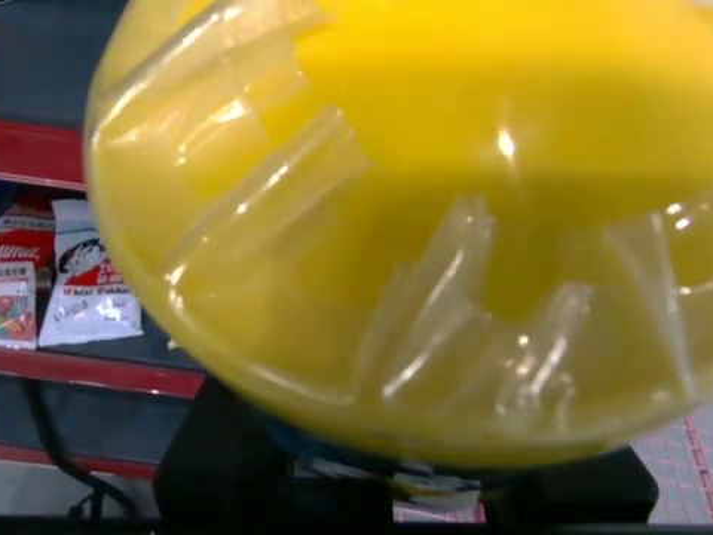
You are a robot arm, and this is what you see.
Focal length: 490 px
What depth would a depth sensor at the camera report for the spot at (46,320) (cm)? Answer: 64.9
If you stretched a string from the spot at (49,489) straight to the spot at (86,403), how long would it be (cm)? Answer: 19.1
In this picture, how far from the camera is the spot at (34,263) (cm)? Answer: 66.3
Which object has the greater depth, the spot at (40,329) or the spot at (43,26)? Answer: spot at (40,329)
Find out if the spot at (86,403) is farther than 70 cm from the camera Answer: yep
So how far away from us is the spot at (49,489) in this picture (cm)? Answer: 97.9
